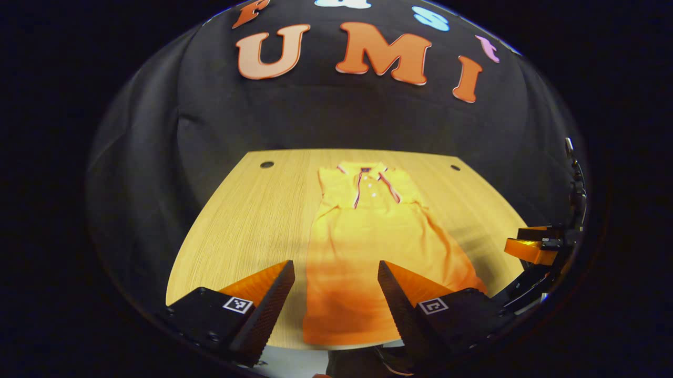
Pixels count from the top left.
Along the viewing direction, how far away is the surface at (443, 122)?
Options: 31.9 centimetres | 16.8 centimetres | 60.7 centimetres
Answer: 60.7 centimetres
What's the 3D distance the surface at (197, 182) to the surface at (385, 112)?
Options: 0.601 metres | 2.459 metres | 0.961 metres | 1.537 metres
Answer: 0.961 metres
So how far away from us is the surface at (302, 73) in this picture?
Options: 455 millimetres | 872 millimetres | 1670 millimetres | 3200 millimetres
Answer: 455 millimetres
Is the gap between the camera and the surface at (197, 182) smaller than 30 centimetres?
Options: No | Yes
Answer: No
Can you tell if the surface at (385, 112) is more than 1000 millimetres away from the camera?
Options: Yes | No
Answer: No
